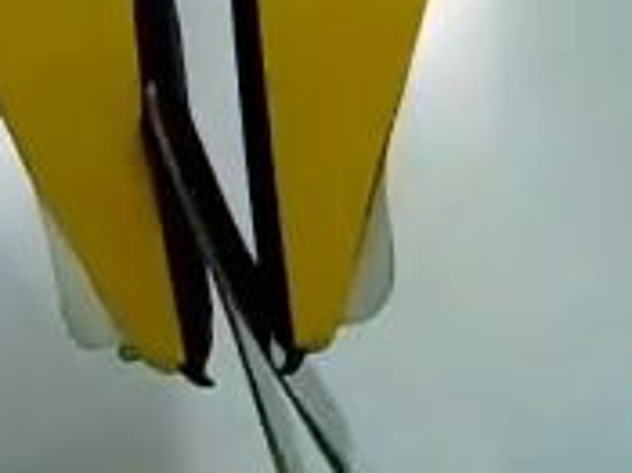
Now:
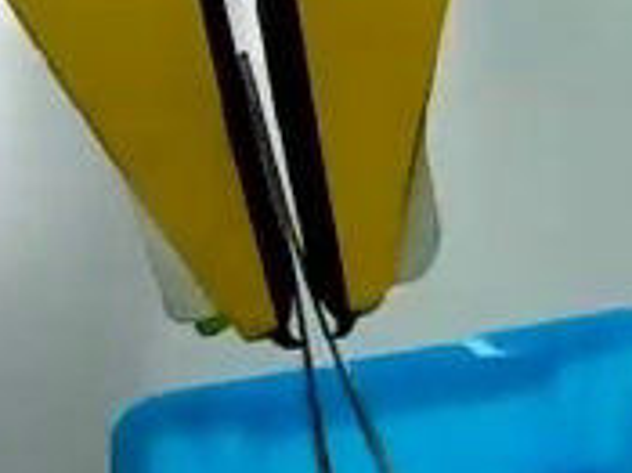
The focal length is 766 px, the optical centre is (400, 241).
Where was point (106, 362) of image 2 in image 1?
[466, 321]
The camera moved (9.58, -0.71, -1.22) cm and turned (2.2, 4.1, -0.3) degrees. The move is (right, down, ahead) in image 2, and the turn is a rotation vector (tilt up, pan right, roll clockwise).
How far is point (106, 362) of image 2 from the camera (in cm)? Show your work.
Same point in image 1: (466, 321)
Lens distortion: too large to triangulate
Estimated depth: about 22.7 cm
